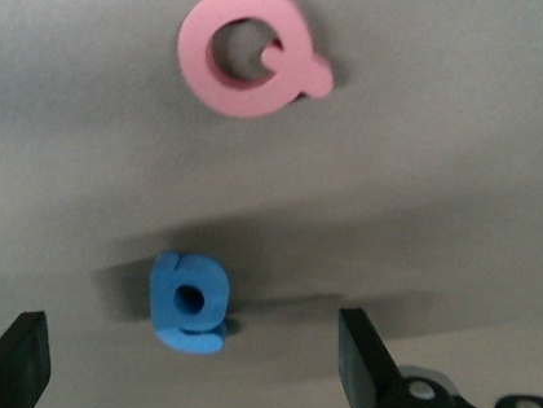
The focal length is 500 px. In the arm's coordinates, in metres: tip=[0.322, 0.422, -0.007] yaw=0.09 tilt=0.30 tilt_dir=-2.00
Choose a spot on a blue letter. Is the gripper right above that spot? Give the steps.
Blue letter: at (189, 305)
Going straight down, the gripper lands at: (194, 317)
Error right in the picture ~ 0.000 m
Error up in the picture ~ 0.010 m
Picture right, in the arm's axes = (cos(yaw), sin(yaw)) = (cos(0.09), sin(0.09)) = (0.996, 0.090)
Picture up, in the arm's axes = (-sin(yaw), cos(yaw)) = (-0.090, 0.996)
Move = error right * picture right + error up * picture up = 0.000 * (0.996, 0.090) + 0.010 * (-0.090, 0.996) = (-0.001, 0.010) m
New position = tip + move = (0.322, 0.422) + (-0.001, 0.010) = (0.321, 0.432) m
Length of the move = sqrt((-0.001)**2 + 0.010**2) = 0.010 m
Lined up (within 0.02 m)? 0.010 < 0.02, so yes
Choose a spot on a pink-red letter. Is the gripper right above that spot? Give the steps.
Pink-red letter: at (252, 52)
Going straight down, the gripper lands at: (194, 317)
Error right in the picture ~ 0.019 m
Error up in the picture ~ 0.089 m
Picture right, in the arm's axes = (cos(yaw), sin(yaw)) = (cos(0.09), sin(0.09)) = (0.996, 0.090)
Picture up, in the arm's axes = (-sin(yaw), cos(yaw)) = (-0.090, 0.996)
Move = error right * picture right + error up * picture up = 0.019 * (0.996, 0.090) + 0.089 * (-0.090, 0.996) = (0.011, 0.090) m
New position = tip + move = (0.322, 0.422) + (0.011, 0.090) = (0.333, 0.512) m
Length of the move = sqrt(0.011**2 + 0.090**2) = 0.091 m
Lined up (within 0.02 m)? 0.091 >= 0.02, so no
